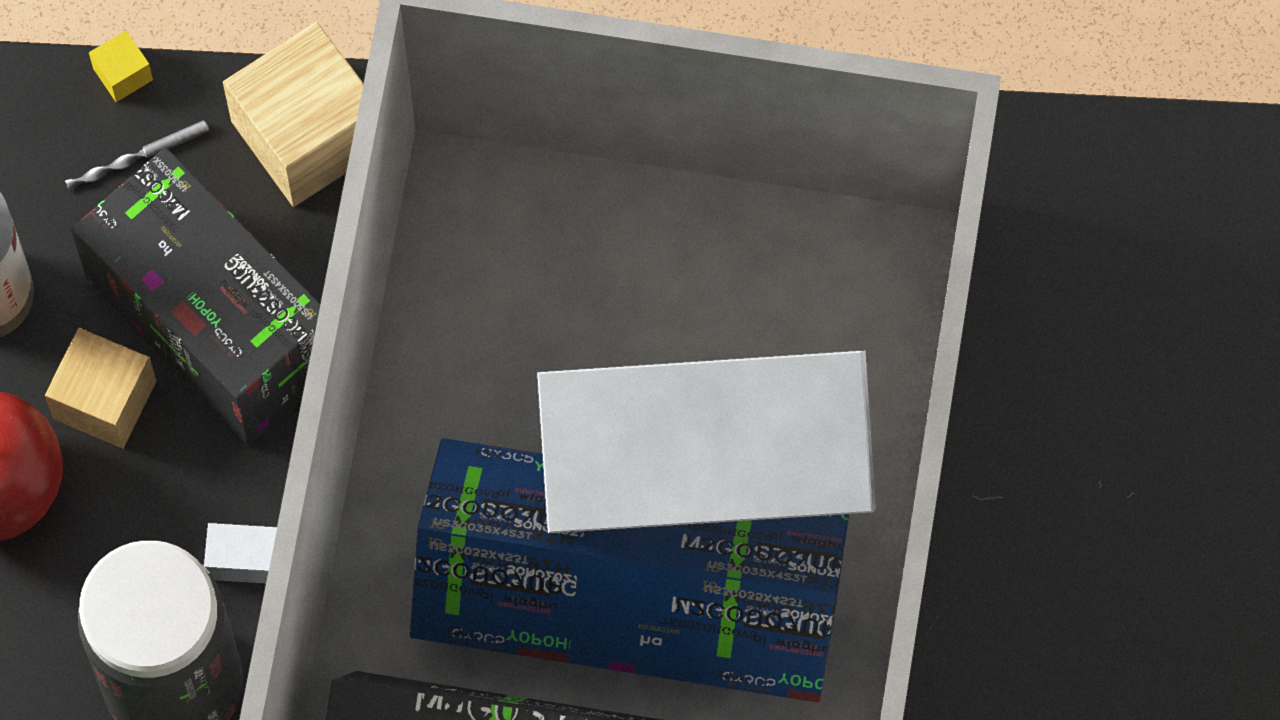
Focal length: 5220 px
The distance from the camera to the surface at 869,47 is 368 cm.
Measured point to point, the surface at 485,506 and the block at 239,552 are 14 cm apart.
The actual distance between the surface at 258,46 and the cube at 100,388 is close to 113 cm.
